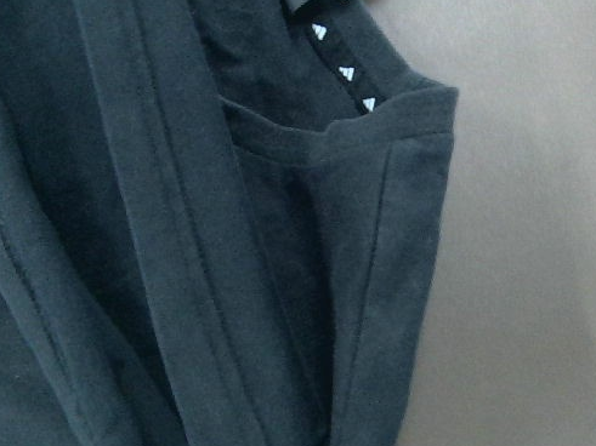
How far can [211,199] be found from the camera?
6.70 inches

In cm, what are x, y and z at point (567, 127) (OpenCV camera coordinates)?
(9.4, -3.3, 20.0)

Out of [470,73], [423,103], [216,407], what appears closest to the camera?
[216,407]

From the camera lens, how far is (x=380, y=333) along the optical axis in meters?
0.168

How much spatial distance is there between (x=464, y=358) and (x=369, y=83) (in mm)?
103

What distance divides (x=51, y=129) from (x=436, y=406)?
176mm

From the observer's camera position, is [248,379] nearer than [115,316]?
Yes

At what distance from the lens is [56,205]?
212 millimetres

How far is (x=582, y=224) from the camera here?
19.5cm

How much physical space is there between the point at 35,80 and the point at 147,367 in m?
0.120

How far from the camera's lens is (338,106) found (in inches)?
8.17

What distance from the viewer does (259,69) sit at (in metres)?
0.210

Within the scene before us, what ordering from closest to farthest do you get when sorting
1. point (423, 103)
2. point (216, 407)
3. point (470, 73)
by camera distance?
point (216, 407), point (423, 103), point (470, 73)

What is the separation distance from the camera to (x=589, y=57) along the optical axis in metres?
0.201

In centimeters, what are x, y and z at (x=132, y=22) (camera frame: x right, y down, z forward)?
(-5.2, -6.3, 17.6)

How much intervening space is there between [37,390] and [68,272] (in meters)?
0.050

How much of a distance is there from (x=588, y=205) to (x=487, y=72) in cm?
5.9

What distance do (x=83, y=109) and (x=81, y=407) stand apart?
0.111 metres

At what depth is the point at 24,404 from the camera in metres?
0.208

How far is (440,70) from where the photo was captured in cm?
20.9

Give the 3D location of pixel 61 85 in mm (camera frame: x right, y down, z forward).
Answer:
(-92, -54, 217)

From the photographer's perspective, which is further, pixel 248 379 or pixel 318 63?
pixel 318 63
